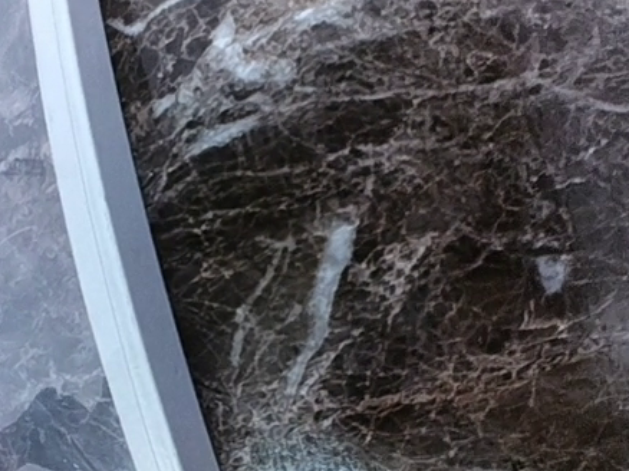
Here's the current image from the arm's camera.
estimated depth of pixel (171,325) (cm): 12.0
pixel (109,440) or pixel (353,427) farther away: pixel (109,440)
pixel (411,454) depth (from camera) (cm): 10.3
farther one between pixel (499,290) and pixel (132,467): pixel (132,467)
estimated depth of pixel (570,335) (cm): 9.1
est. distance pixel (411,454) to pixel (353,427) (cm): 1.5
